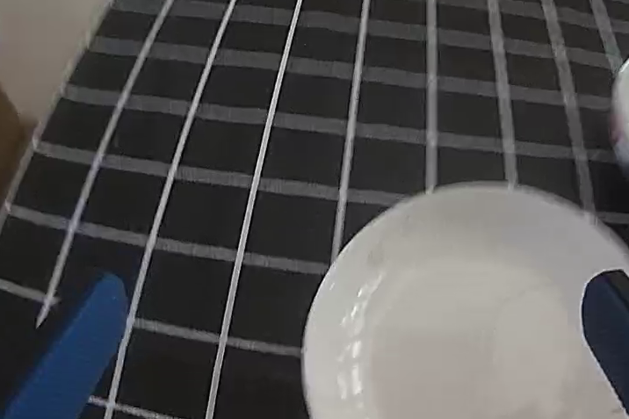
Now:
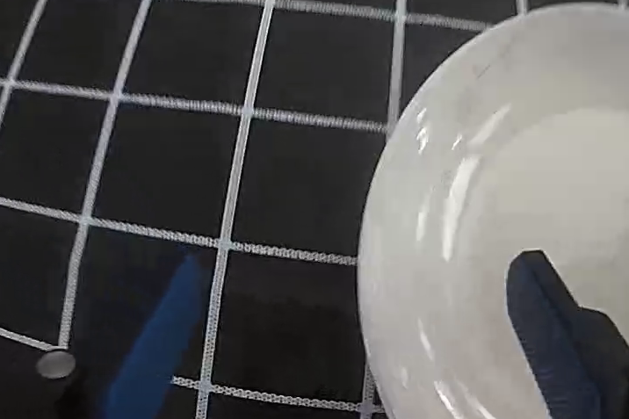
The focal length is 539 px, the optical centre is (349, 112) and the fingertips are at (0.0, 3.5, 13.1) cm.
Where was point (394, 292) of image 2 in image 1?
[325, 376]
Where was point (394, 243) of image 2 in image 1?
[325, 345]
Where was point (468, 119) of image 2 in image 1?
[377, 267]
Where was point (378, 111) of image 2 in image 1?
[326, 257]
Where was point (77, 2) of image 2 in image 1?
[119, 172]
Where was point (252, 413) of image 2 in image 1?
out of view
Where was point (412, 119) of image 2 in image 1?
[337, 267]
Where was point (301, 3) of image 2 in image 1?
[277, 187]
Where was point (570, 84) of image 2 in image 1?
[451, 242]
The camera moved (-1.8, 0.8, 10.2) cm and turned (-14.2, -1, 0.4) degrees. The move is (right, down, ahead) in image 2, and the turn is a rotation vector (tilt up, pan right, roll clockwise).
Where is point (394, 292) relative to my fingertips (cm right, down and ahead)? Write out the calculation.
Same point in image 1: (325, 376)
Lens distortion: too large to triangulate
Estimated depth ≈ 13.8 cm
Right of the camera ≈ 1.2 cm
Down from the camera ≈ 4.8 cm
Offset = (right, down, depth) − fingertips = (1.2, 4.8, 13.8) − (0.0, 3.5, 13.1) = (1.2, 1.3, 0.7) cm
Between the fingers? maybe
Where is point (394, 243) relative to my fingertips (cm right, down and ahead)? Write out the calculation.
Same point in image 1: (325, 345)
Lens distortion: large, but it mostly cancels out here
With the camera's turn undone = (325, 345) rotated by (14.2, 1, -0.4) degrees = (337, 199)
Shift in x = 337 − 394 = -57 px
Pixels from centre = 337 − 349 = -12 px
Depth = (focal length × move right − pixels from centre × move ahead) / shift = (539 × (-1.8) − (-12) × 10.2) / (-57) = (-970.2 − (-122.4)) / (-57) = -847.8 / (-57) = 14.9 cm
Right of the camera = (x − centre x) × depth / focal length = (394 − 349) × 14.9 / 539 = 1.2 cm
Down from the camera = (y − centre y) × depth / focal length = (243 − 112) × 14.9 / 539 = 3.6 cm
Offset = (right, down, depth) − fingertips = (1.2, 3.6, 14.9) − (0.0, 3.5, 13.1) = (1.2, 0.1, 1.8) cm
Between the fingers? no
